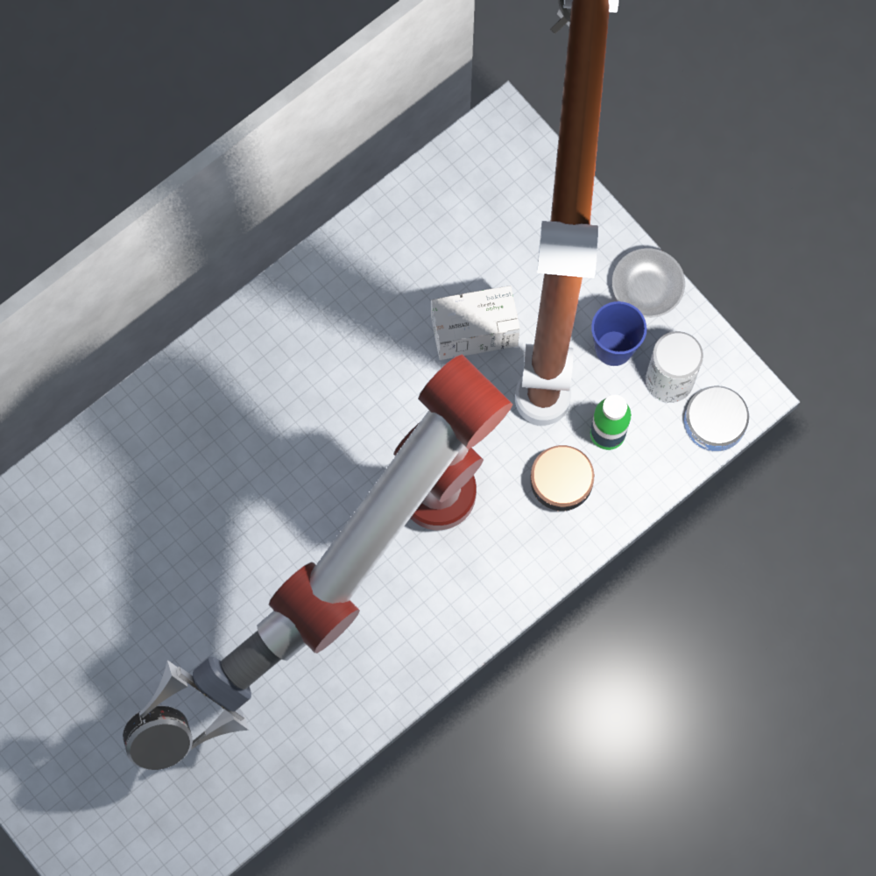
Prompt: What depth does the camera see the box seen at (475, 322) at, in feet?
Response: Approx. 10.5 feet

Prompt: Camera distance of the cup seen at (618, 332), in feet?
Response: Approx. 10.8 feet

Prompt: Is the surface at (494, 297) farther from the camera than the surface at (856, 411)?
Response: Nope

